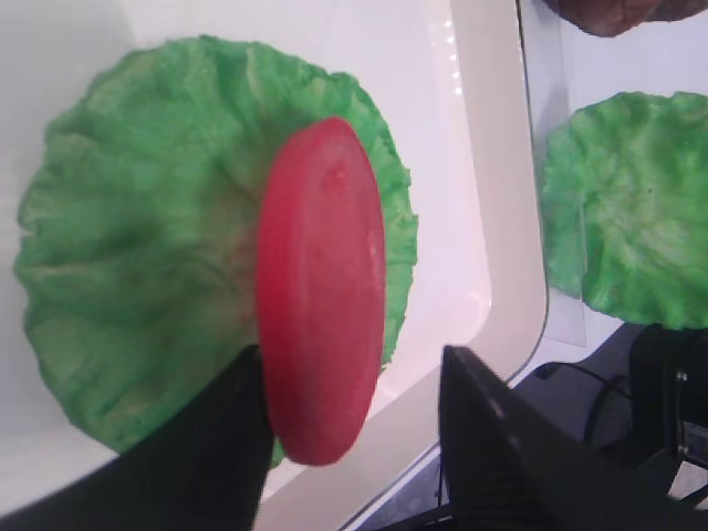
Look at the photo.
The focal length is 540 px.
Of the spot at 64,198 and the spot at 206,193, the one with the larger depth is the spot at 206,193.
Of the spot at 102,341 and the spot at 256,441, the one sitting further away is the spot at 102,341.
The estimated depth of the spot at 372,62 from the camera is 0.196 metres.
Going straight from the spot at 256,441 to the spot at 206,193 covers 0.066 metres.
